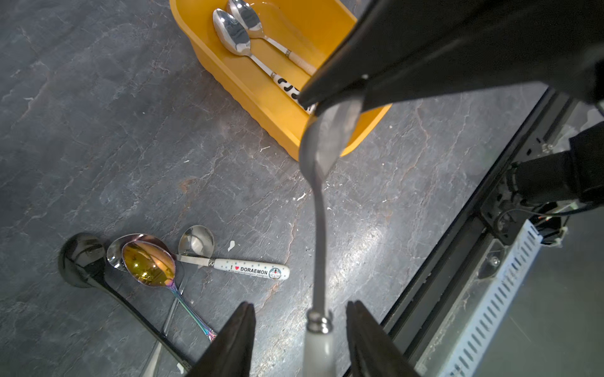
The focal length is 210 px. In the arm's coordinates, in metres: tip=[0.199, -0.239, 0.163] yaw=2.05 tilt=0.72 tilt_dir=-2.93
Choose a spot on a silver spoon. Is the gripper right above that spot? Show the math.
Silver spoon: at (196, 245)
Going straight down, the gripper lands at: (300, 310)
Gap right in the picture ≈ -0.077 m
Gap up in the picture ≈ 0.024 m
Picture right, in the arm's axes = (cos(yaw), sin(yaw)) = (cos(2.05), sin(2.05)) = (-0.461, 0.887)
Picture up, in the arm's axes = (-sin(yaw), cos(yaw)) = (-0.887, -0.461)
Move = gap right * picture right + gap up * picture up = -0.077 * (-0.461, 0.887) + 0.024 * (-0.887, -0.461) = (0.014, -0.079) m
New position = tip + move = (0.199, -0.239) + (0.014, -0.079) = (0.213, -0.318) m
Distance to move = sqrt(0.014^2 + (-0.079)^2) = 0.080 m
Lined up (within 0.02 m)? 0.080 >= 0.02, so no
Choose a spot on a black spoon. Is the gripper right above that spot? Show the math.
Black spoon: at (82, 250)
Going straight down, the gripper lands at: (300, 310)
Gap right in the picture ≈ -0.180 m
Gap up in the picture ≈ 0.020 m
Picture right, in the arm's axes = (cos(yaw), sin(yaw)) = (cos(2.05), sin(2.05)) = (-0.461, 0.887)
Picture up, in the arm's axes = (-sin(yaw), cos(yaw)) = (-0.887, -0.461)
Move = gap right * picture right + gap up * picture up = -0.180 * (-0.461, 0.887) + 0.020 * (-0.887, -0.461) = (0.065, -0.169) m
New position = tip + move = (0.199, -0.239) + (0.065, -0.169) = (0.264, -0.408) m
Distance to move = sqrt(0.065^2 + (-0.169)^2) = 0.181 m
Lined up (within 0.02 m)? 0.181 >= 0.02, so no
